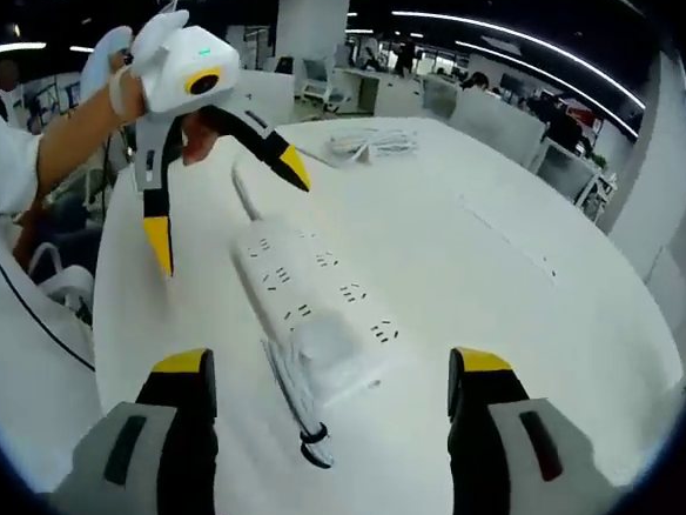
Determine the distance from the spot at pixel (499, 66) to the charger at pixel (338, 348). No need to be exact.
Around 5371 mm
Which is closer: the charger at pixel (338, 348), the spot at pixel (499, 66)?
The charger at pixel (338, 348)
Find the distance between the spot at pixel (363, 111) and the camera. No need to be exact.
Around 2924 mm
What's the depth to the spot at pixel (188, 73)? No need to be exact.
Around 103 mm
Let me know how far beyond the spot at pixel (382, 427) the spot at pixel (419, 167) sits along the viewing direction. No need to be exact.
Around 332 mm
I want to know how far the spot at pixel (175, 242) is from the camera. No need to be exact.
Around 261 mm
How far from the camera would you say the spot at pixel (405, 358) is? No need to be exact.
Around 200 mm
